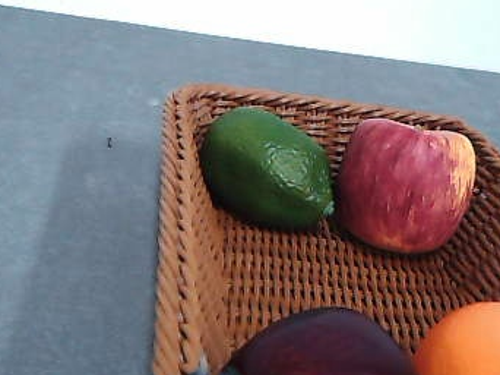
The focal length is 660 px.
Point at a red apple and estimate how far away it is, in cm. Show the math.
Position in the image: (407, 176)
Edges: (338, 175), (470, 199)
Size in the image = √((470 − 338)² + (199 − 175)²) = 134 px
True size ≈ 6.9 cm
Distance from the camera = focal length × true size / size in the image = 660 × 6.9 / 134 = 34.0 cm
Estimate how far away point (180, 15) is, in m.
0.705
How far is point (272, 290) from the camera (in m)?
0.331
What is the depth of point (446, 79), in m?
0.713
